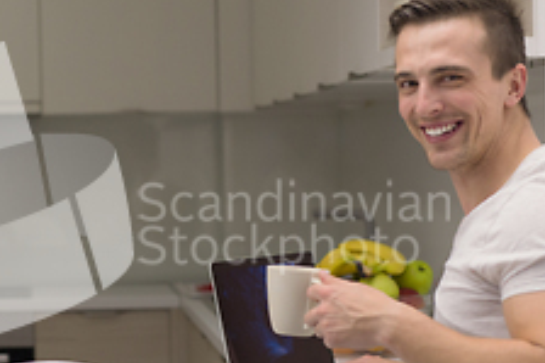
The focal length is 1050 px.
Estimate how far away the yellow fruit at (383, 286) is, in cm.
195.5
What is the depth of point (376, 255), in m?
2.010
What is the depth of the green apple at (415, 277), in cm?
202.5
